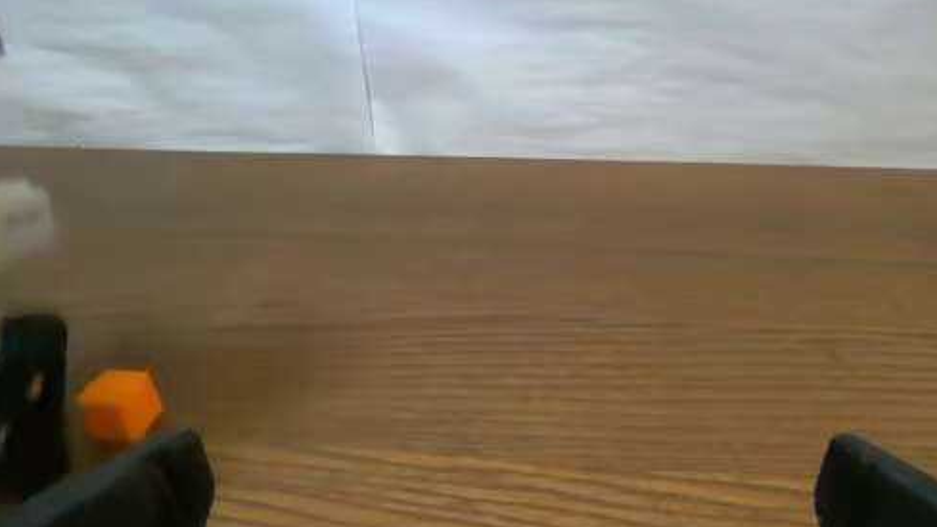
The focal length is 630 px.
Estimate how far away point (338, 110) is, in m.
0.641
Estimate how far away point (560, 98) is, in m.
0.607
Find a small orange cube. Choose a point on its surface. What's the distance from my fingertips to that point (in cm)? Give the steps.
Where the fingertips would meet: at (512, 465), depth ≈ 9.9 cm
Small orange cube: at (119, 401), depth ≈ 32.2 cm
Forward = object depth - fingertip depth = 32.2 - 9.9 = 22.3 cm
Right of the fingertips ≈ -20.2 cm
Down from the fingertips ≈ 3.6 cm
Straight-line distance = √(forward² + right² + down²) = √(22.3² + (-20.2)² + 3.6²) = 30.3 cm
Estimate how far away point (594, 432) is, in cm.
32.8
